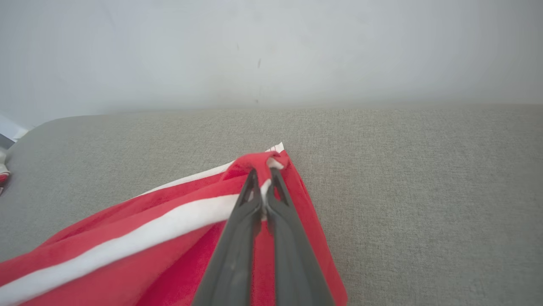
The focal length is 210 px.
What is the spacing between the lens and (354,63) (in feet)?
1.170

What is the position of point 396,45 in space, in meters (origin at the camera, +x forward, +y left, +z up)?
(0.321, -0.195, 0.196)

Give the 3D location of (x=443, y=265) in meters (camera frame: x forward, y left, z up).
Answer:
(0.156, -0.131, -0.074)

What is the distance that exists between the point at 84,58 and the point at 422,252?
28.05 inches

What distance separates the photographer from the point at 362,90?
0.393 metres

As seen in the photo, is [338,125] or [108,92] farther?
[108,92]

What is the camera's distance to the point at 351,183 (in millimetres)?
211

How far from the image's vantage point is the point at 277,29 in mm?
342

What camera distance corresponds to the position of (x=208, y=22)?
0.353 m

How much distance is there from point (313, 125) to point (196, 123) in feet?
0.612

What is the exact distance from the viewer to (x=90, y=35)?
0.413 meters

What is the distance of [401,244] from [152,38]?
0.517 metres

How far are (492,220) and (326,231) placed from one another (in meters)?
0.138

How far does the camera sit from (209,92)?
0.471 m

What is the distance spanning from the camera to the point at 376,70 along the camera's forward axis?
35.8 cm

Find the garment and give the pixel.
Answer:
[148,237]

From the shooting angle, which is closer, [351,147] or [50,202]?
[351,147]

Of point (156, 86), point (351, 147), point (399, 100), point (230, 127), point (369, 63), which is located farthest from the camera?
point (156, 86)
